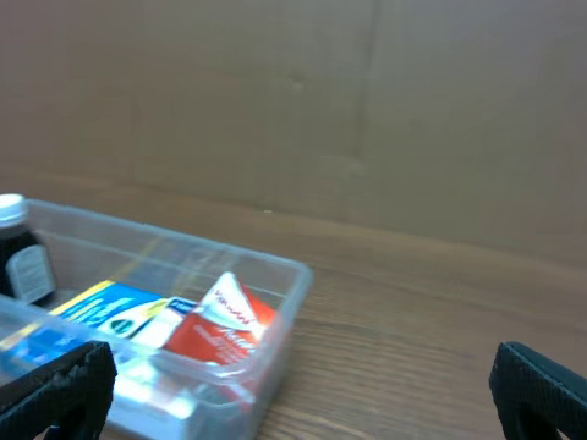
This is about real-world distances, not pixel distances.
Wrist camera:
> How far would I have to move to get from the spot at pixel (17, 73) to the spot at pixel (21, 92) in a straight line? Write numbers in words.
thirty-three millimetres
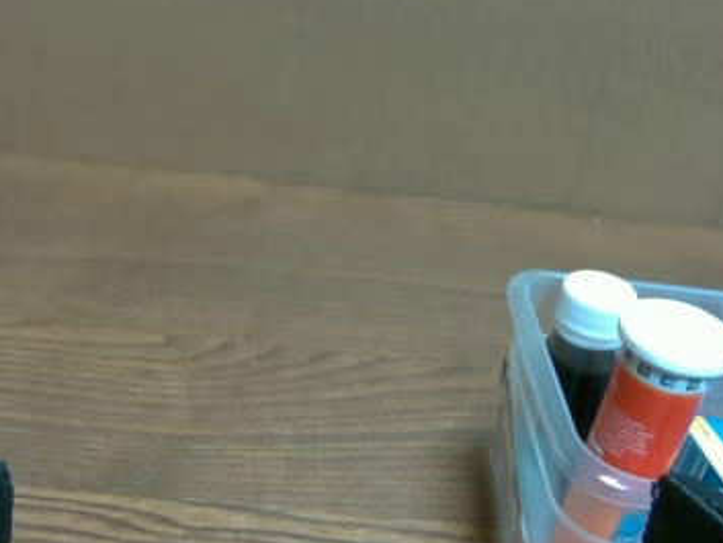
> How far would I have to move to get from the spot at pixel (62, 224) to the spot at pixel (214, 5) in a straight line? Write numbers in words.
two hundred eighteen millimetres
